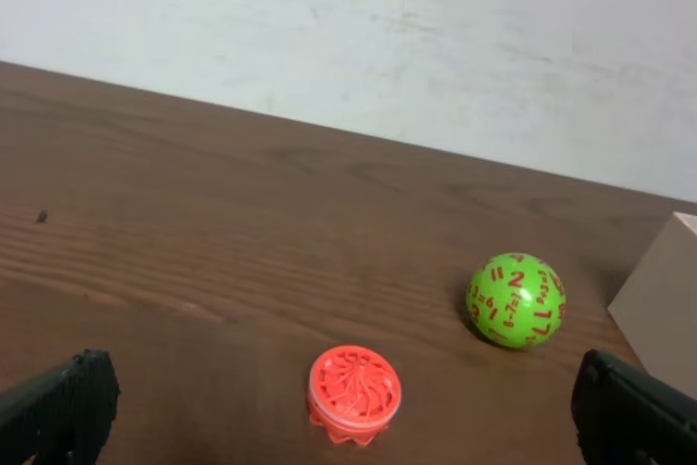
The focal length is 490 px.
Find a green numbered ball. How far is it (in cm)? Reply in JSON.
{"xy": [517, 292], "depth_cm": 31.6}
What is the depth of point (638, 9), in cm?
52.0
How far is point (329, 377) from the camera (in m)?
0.266
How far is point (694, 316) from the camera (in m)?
0.321
